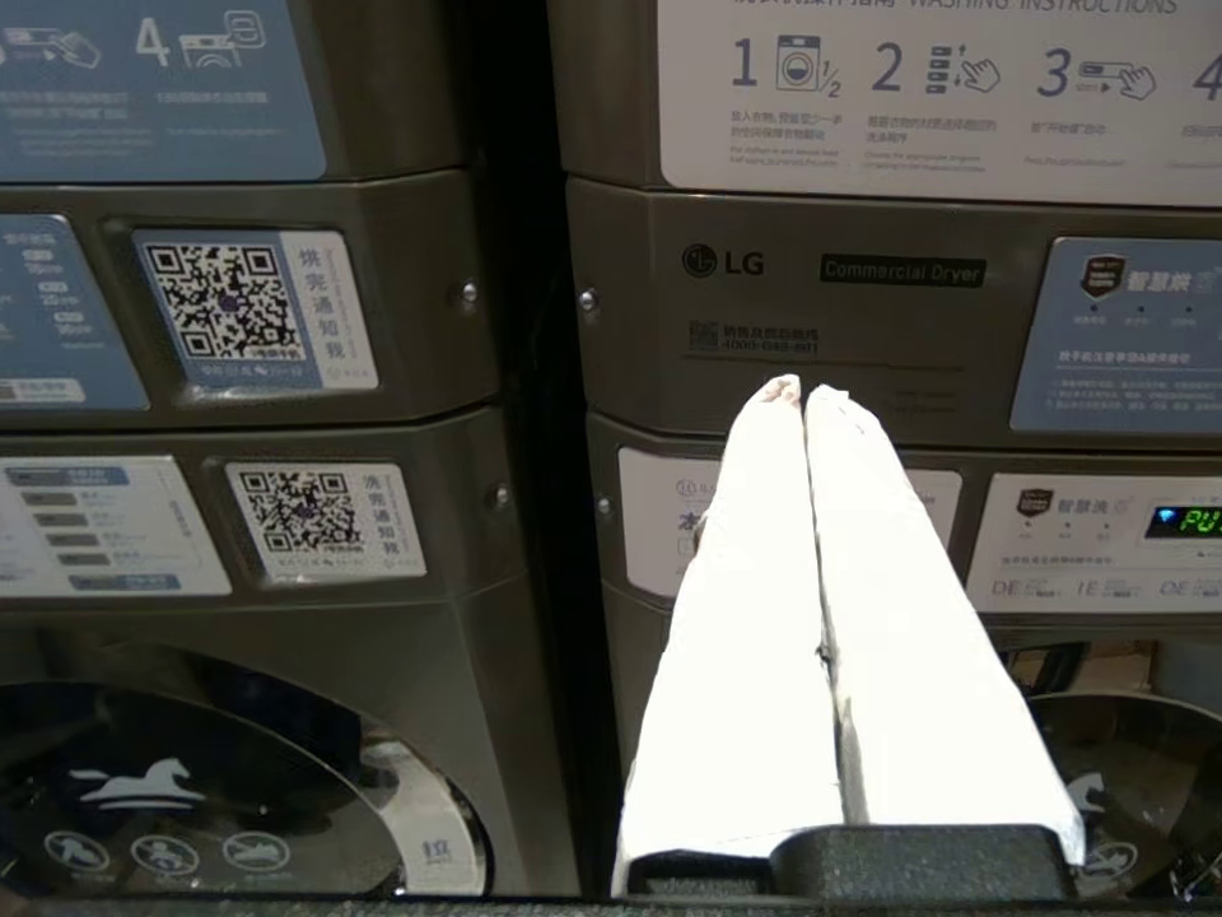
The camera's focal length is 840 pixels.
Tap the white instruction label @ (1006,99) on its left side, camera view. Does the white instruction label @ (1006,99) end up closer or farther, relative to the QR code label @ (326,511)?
farther

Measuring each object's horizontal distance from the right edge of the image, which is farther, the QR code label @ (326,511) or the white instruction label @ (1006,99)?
the QR code label

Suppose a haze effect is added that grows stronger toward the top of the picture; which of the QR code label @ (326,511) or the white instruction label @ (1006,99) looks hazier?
the white instruction label

